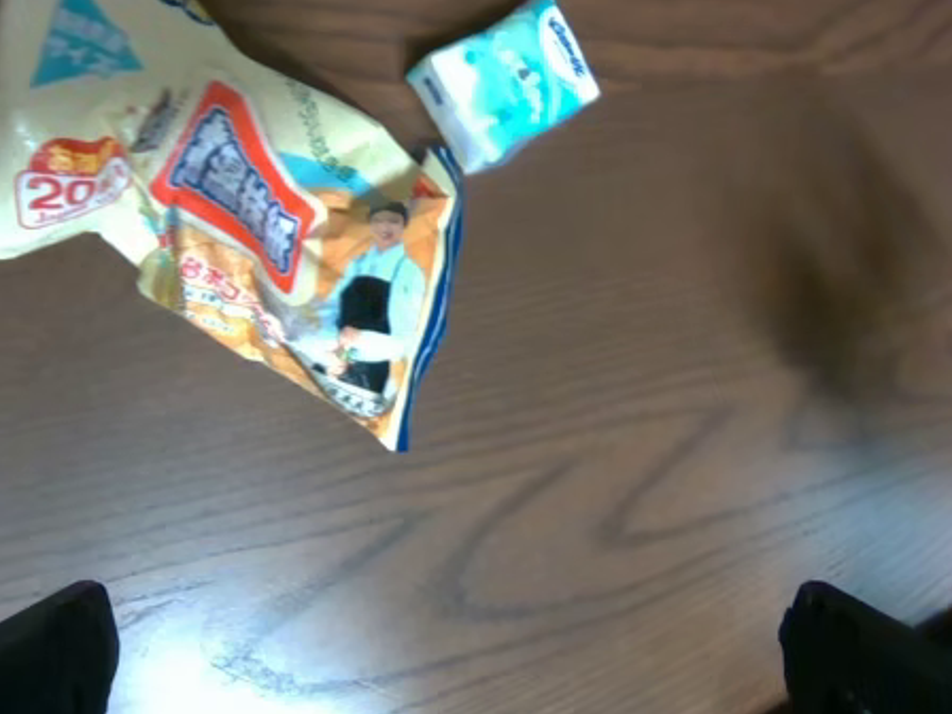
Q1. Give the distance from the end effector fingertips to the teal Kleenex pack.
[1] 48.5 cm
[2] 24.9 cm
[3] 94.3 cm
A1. 2

